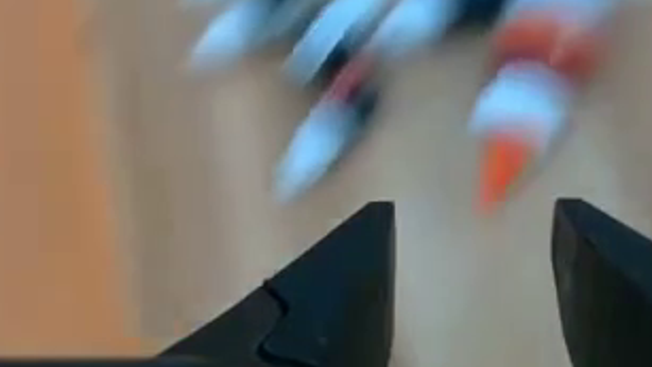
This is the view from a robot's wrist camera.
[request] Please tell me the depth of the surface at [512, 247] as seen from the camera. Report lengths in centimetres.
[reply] The z-distance from the camera to the surface at [512, 247] is 23.2cm.
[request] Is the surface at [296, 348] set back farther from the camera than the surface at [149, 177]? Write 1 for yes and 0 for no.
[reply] 0
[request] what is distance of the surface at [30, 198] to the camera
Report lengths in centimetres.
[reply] The range from the camera to the surface at [30, 198] is 26.5cm.
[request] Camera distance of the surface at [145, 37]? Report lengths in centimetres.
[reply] The depth at the surface at [145, 37] is 27.6cm.
